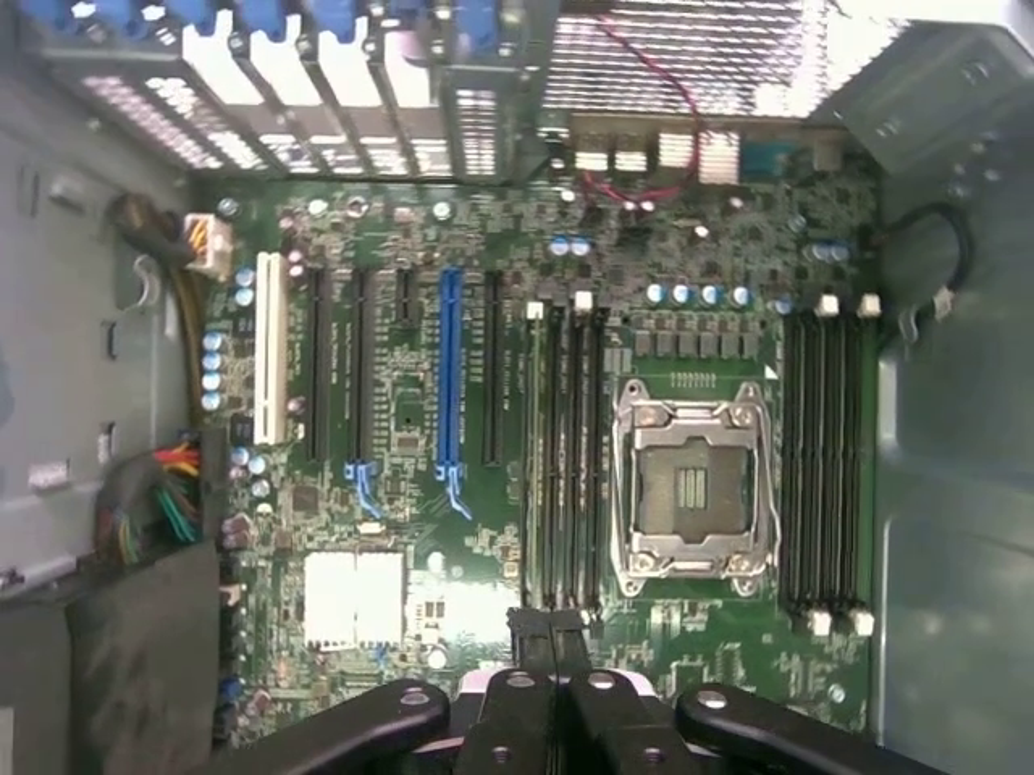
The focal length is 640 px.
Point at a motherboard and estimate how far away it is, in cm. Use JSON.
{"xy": [537, 394], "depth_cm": 30.2}
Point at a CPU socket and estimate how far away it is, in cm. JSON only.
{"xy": [695, 515], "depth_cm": 30.4}
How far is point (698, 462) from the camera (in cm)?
30.3
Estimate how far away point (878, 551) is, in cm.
30.5
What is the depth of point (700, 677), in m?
0.306
